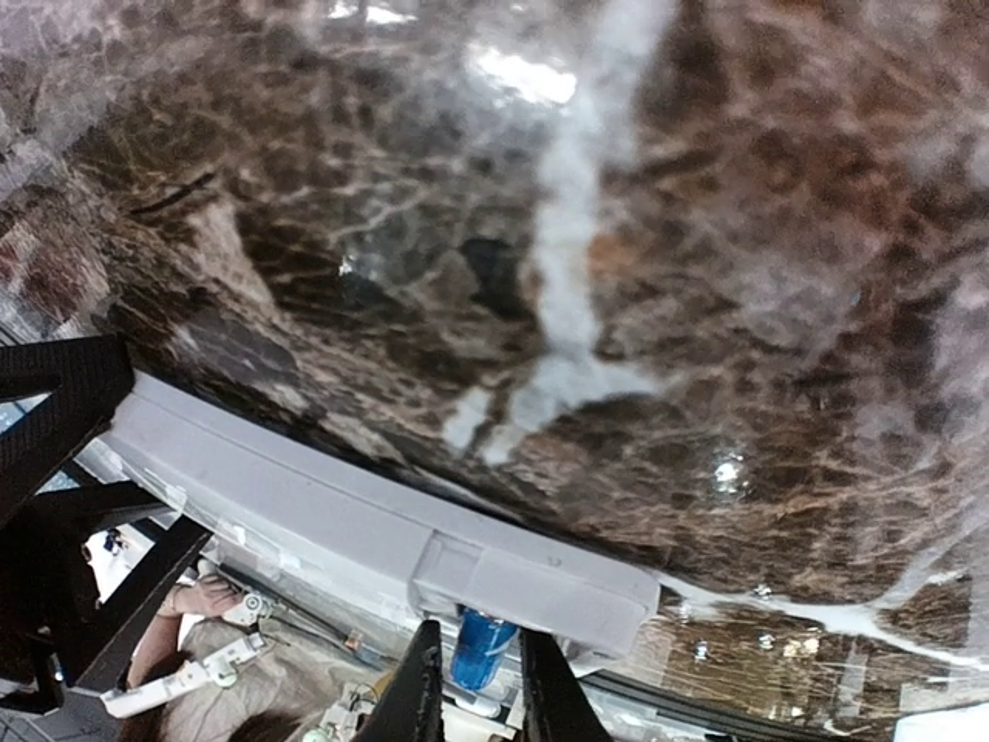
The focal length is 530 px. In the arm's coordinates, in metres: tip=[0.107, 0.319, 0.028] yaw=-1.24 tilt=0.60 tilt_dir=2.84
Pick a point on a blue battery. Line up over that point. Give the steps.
Blue battery: at (486, 637)
Going straight down, the gripper lands at: (481, 640)
Offset right in the image ≈ 0.000 m
Offset up in the image ≈ 0.004 m
Image right, in the arm's axes = (cos(yaw), sin(yaw)) = (cos(-1.24), sin(-1.24)) = (0.325, -0.946)
Image up, in the arm's axes = (-sin(yaw), cos(yaw)) = (0.946, 0.325)
Move = offset right × image right + offset up × image up = 0.000 × (0.325, -0.946) + 0.004 × (0.946, 0.325) = (0.004, 0.001) m
New position = tip + move = (0.107, 0.319) + (0.004, 0.001) = (0.111, 0.320) m
Length of the move = √(0.004² + 0.001²) = 0.004 m
Lined up already (within 0.02 m)? 0.004 < 0.02, so yes
